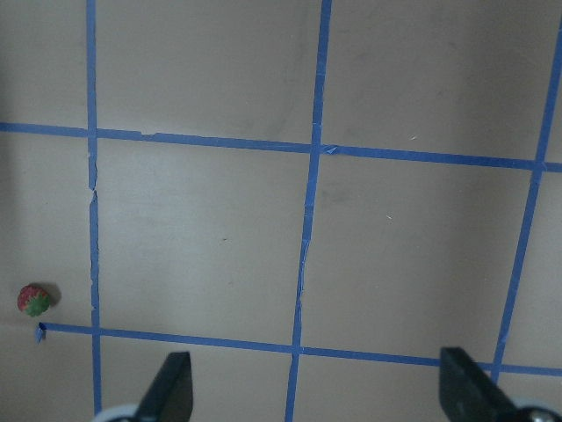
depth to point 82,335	49.9 cm
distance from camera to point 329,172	44.2 cm
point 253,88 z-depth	42.7 cm
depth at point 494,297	46.3 cm
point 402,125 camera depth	42.8 cm
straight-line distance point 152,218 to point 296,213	16.3 cm
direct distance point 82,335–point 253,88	36.0 cm
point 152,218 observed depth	46.3 cm
